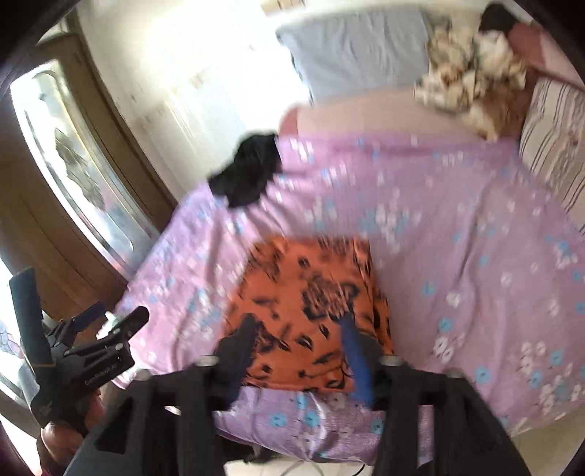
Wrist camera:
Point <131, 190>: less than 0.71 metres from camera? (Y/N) N.
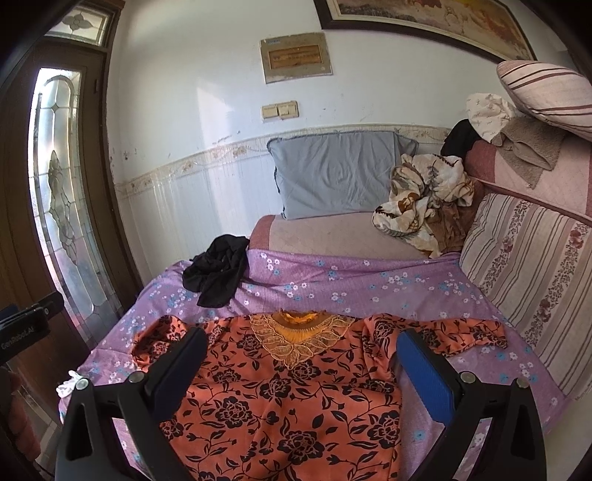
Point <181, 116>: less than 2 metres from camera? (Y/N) Y.
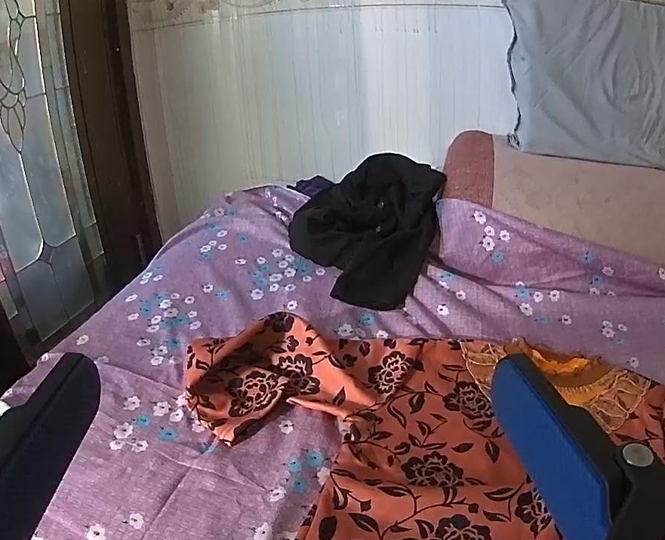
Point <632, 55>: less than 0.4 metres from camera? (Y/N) N.
